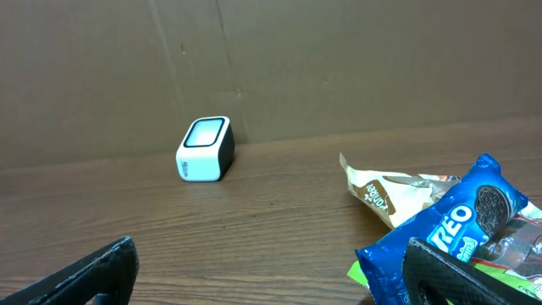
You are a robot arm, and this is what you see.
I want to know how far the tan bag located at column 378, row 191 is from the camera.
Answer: approximately 33.5cm
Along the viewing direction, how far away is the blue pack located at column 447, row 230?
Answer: approximately 21.6cm
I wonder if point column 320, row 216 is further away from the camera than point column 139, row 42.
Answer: no
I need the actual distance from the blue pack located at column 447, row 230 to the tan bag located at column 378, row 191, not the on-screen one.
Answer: approximately 12.0cm
